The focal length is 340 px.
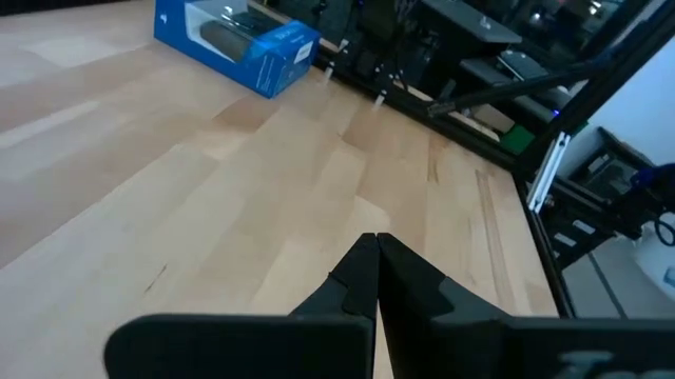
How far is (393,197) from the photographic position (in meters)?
0.436

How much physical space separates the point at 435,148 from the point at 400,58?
174 mm

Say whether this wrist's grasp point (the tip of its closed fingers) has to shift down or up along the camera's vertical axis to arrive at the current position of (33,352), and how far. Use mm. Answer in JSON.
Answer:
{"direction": "down", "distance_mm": 66}

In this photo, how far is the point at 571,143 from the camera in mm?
3117

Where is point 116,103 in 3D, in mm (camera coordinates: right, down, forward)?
(-227, -91, 343)

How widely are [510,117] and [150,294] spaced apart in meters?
0.965

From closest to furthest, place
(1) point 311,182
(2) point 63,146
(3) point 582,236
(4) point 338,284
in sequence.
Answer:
(4) point 338,284
(2) point 63,146
(1) point 311,182
(3) point 582,236

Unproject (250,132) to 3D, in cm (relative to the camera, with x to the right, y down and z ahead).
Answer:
(-10.7, -7.2, 40.6)

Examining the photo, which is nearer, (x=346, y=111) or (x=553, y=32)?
(x=346, y=111)

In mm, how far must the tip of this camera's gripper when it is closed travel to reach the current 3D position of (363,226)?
261

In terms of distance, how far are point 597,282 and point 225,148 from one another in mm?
2849

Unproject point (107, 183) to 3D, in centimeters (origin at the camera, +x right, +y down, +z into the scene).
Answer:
(-18.8, -0.7, 27.2)

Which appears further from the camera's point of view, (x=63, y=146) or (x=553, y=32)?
(x=553, y=32)

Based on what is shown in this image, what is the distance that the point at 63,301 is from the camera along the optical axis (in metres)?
0.202

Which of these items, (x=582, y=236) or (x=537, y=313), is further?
(x=582, y=236)

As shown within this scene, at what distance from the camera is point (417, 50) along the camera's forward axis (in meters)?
1.015

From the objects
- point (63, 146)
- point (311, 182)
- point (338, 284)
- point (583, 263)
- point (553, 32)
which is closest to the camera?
point (338, 284)

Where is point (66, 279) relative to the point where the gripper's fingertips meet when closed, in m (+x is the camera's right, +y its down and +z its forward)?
(-0.181, 0.035, 0.101)

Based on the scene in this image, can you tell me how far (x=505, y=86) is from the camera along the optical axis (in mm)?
603

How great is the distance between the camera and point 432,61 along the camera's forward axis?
3.304 ft

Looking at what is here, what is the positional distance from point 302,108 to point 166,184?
0.835 ft

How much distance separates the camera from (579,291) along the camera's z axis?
7.148 ft

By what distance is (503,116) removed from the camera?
3.126 ft

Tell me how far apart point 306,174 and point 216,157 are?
0.099 metres

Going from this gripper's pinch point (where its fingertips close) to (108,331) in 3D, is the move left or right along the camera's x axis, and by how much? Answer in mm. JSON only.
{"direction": "left", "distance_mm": 148}

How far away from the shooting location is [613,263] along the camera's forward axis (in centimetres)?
270.9

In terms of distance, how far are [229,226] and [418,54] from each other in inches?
35.88
